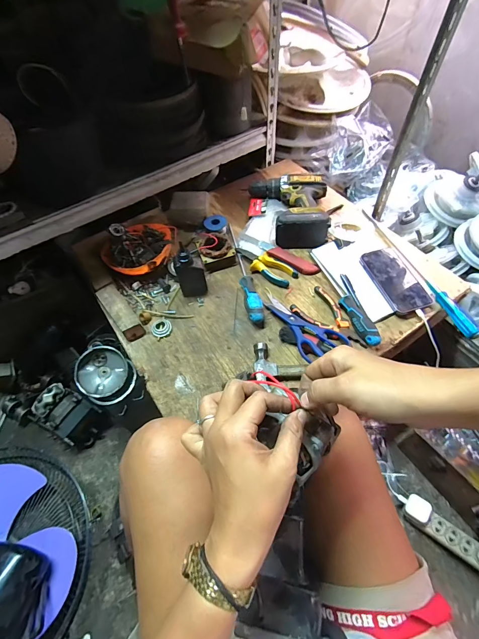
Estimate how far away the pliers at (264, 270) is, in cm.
71.8
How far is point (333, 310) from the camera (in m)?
0.618
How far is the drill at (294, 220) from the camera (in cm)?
76.3
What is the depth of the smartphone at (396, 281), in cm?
67.2
